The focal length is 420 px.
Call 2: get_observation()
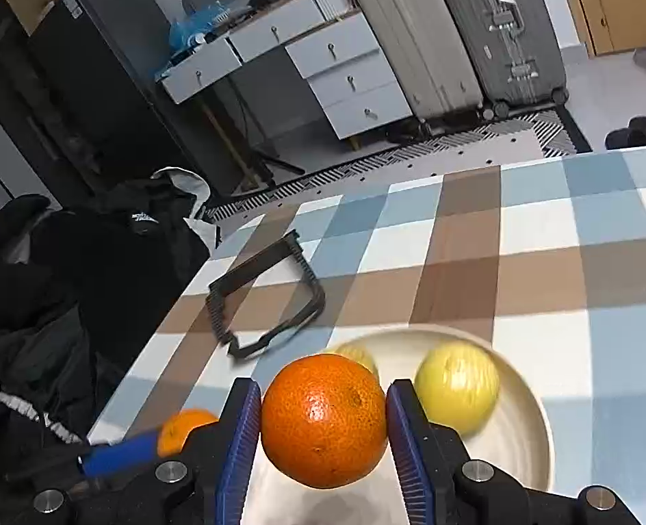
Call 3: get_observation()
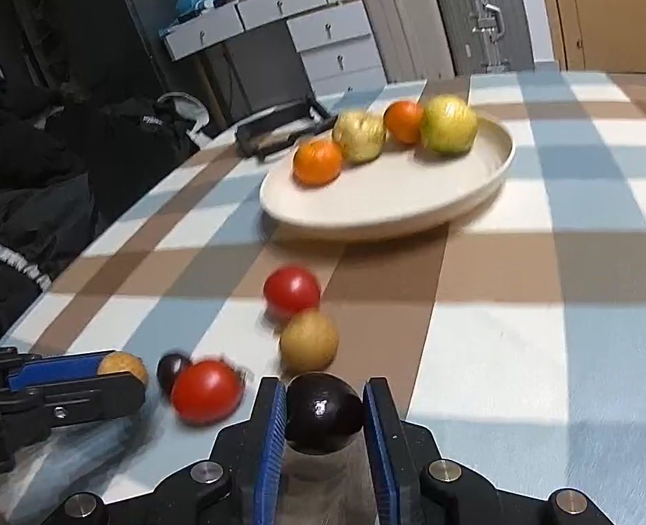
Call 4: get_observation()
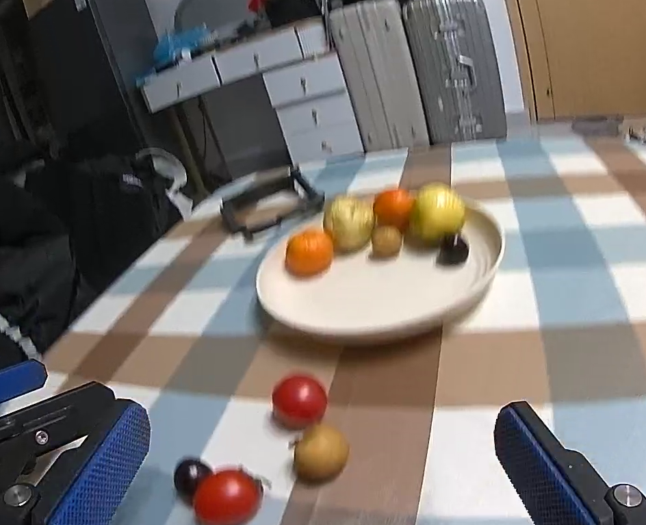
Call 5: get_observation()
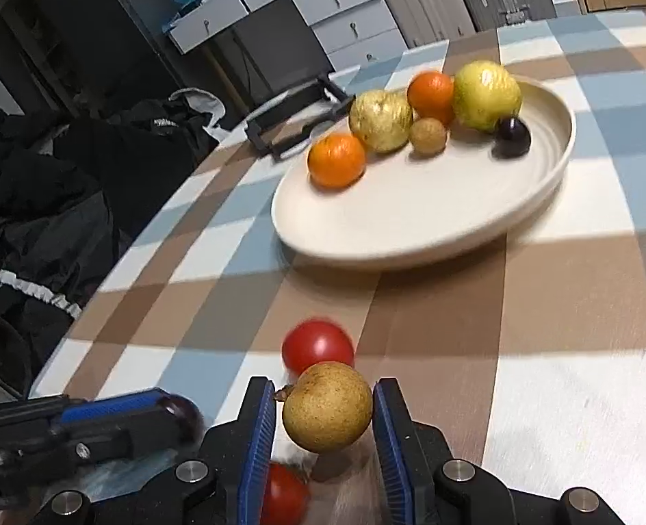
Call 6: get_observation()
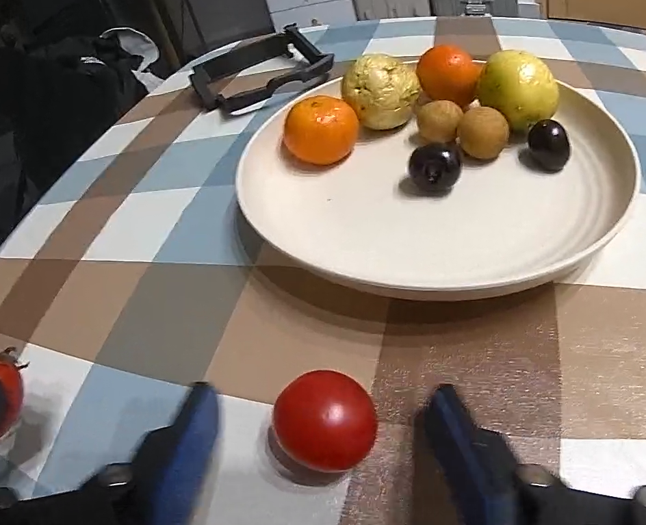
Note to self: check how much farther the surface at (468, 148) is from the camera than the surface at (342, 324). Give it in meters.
0.04
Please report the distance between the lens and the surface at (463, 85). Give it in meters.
0.22
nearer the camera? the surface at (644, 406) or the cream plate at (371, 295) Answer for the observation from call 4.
surface at (644, 406)
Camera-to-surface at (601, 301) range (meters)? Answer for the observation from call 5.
0.14
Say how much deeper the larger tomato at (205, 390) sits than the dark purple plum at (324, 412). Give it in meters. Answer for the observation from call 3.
0.06
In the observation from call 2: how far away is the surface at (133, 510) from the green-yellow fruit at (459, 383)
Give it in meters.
0.17
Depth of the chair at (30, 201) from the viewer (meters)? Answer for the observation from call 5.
0.64
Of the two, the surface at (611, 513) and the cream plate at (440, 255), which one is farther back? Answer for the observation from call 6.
cream plate at (440, 255)
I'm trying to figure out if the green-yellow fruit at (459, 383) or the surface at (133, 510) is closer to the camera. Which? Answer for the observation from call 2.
surface at (133, 510)
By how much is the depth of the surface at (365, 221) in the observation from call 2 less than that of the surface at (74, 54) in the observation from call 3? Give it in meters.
1.49
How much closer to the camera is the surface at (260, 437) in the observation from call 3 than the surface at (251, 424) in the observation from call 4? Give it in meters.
0.16
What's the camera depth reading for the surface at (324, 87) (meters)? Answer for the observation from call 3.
1.87
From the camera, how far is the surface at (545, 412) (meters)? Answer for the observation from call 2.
0.18
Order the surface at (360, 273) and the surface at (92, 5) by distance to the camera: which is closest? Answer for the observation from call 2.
surface at (360, 273)
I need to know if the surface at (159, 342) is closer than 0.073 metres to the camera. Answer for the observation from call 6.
no
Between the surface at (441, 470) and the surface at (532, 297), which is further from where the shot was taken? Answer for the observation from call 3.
surface at (532, 297)
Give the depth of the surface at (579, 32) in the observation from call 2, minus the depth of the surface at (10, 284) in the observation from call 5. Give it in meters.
0.92
